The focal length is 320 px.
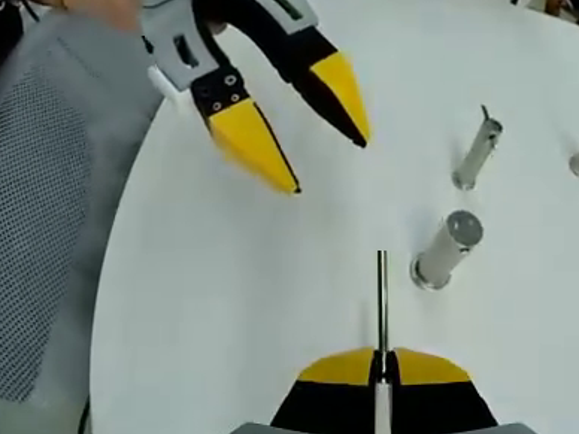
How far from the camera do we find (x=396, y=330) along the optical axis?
17.1 cm

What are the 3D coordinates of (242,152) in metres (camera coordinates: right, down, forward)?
(-0.020, -0.026, 0.129)

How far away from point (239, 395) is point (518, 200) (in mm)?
241

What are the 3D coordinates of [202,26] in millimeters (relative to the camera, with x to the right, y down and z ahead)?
(-52, -97, 140)

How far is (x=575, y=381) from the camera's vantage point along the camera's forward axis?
0.124 metres

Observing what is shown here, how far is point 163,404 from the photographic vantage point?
0.168 meters

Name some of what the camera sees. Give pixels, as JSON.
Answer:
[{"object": "thin grey metal cotter pin", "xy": [382, 290]}]

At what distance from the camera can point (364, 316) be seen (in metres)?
0.178

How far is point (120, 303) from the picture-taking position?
20.4cm

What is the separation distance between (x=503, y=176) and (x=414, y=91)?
117 millimetres

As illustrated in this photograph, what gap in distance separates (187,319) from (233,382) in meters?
0.050

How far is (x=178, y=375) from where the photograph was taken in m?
0.177

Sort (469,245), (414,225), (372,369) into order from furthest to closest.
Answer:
1. (414,225)
2. (469,245)
3. (372,369)

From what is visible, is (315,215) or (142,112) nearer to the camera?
(315,215)

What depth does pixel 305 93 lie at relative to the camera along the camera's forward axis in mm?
153

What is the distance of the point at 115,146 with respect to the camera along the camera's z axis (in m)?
0.286

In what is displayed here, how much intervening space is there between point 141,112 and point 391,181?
269 mm

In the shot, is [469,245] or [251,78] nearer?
[469,245]
